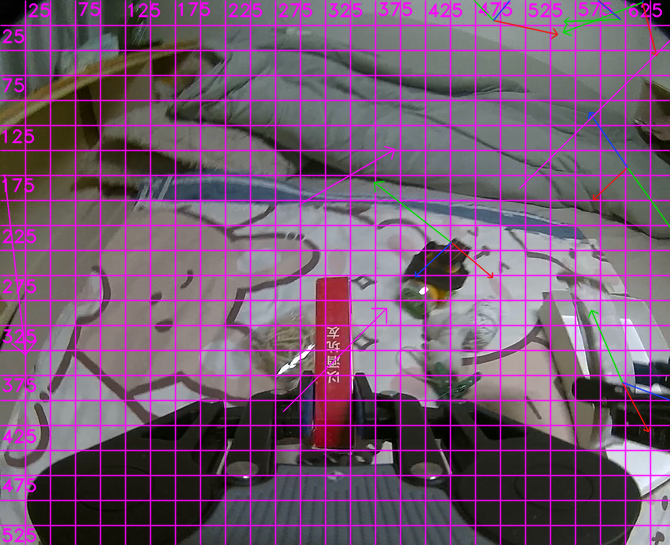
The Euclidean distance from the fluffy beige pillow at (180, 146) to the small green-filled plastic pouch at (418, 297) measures 0.494 m.
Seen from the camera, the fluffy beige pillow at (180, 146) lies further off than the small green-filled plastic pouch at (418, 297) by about 0.098 m.
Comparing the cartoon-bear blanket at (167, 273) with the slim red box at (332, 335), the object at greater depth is the cartoon-bear blanket.
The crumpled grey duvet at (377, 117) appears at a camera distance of 0.609 m.
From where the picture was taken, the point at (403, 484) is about 0.057 m away.
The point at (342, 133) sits 0.567 m from the camera.
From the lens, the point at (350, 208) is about 0.502 m away.
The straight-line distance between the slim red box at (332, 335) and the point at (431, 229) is 0.400 m.
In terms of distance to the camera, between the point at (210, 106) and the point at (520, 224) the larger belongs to the point at (520, 224).
